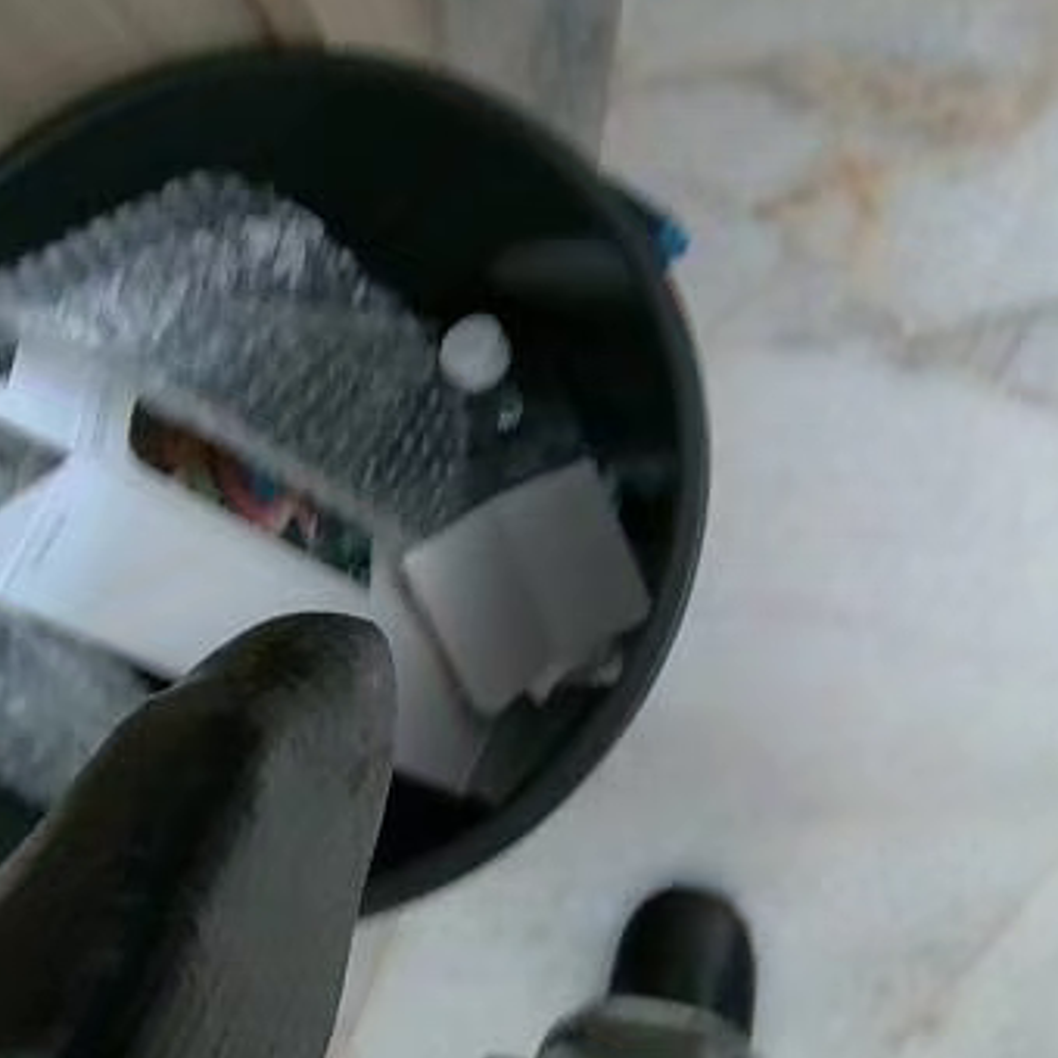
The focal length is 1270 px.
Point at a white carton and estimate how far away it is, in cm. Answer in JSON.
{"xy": [160, 564], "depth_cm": 47.6}
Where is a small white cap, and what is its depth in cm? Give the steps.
Pixel: (474, 350)
Endpoints: (474, 315), (474, 393)
Size in pixels = 393 - 315 = 78 px
True size ≈ 3.3 cm
Depth = focal length · true size / size in pixels = 1270 · 3.3 / 78 = 53.7 cm
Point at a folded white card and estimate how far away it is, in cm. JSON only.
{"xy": [533, 583], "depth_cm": 57.3}
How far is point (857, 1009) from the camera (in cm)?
62.6
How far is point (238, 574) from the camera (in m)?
0.50
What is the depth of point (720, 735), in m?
0.65
